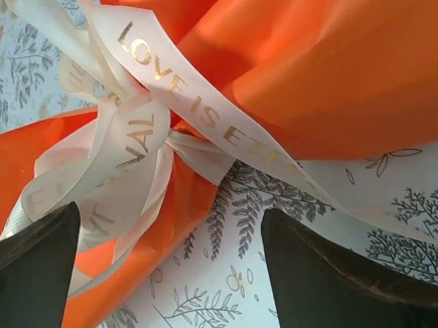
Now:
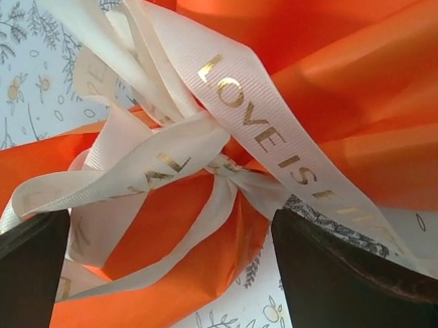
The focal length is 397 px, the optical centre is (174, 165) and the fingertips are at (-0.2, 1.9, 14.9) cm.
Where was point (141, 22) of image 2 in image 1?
[88, 17]
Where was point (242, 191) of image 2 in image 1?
[177, 153]
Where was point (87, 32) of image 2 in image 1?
[61, 39]
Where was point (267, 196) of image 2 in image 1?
[205, 158]
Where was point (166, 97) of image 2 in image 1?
[110, 74]
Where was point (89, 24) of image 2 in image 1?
[61, 32]
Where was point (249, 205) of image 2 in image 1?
[186, 166]
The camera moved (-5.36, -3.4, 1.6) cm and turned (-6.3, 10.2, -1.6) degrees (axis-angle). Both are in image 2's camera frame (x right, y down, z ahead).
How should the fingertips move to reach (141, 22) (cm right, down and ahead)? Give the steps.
Match in image 1: (88, 17)
Lens distortion: small
Corrected for the turn = (88, 17) rotated by (6.3, -10.2, 1.6) degrees = (9, -49)
Disparity in x = 9 - 141 = -132 px
Pixels from centre = 9 - 174 = -165 px
Depth = (focal length × move right - pixels from centre × move ahead) / disparity = (397 × (-5.36) - (-165) × 1.6) / (-132) = (-2127.92 - (-264)) / (-132) = -1863.92 / (-132) = 14.1 cm
Right of the camera = (x - centre x) × depth / focal length = (141 - 174) × 14.1 / 397 = -1.2 cm
Down from the camera = (y - centre y) × depth / focal length = (22 - 165) × 14.1 / 397 = -5.1 cm
Offset = (right, down, depth) - fingertips = (-1.2, -5.1, 14.1) - (-0.2, 1.9, 14.9) = (-1.0, -7.0, -0.8) cm
Is that point where the fingertips would close? no
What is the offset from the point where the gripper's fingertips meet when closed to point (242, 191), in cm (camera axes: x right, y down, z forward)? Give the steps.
Match in image 1: (177, 153)
Lens distortion: small
Corrected for the turn = (177, 153) rotated by (6.3, -10.2, 1.6) degrees = (106, 107)
Disparity in x = 106 - 242 = -136 px
Pixels from centre = 106 - 174 = -68 px
Depth = (focal length × move right - pixels from centre × move ahead) / disparity = (397 × (-5.36) - (-68) × 1.6) / (-136) = (-2127.92 - (-108.8)) / (-136) = -2019.12 / (-136) = 14.8 cm
Right of the camera = (x - centre x) × depth / focal length = (242 - 174) × 14.8 / 397 = 2.5 cm
Down from the camera = (y - centre y) × depth / focal length = (191 - 165) × 14.8 / 397 = 1.0 cm
Offset = (right, down, depth) - fingertips = (2.5, 1.0, 14.8) - (-0.2, 1.9, 14.9) = (2.7, -0.9, -0.1) cm
Is that point where the fingertips would close? maybe
